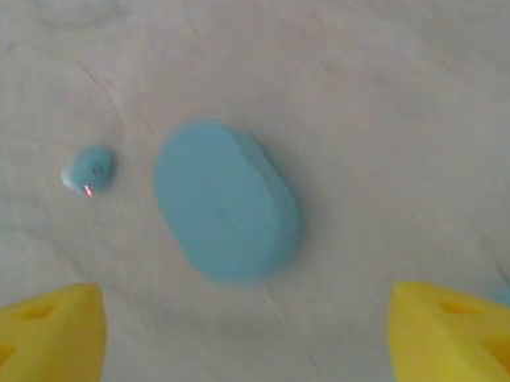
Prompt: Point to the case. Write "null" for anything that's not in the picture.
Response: 224,199

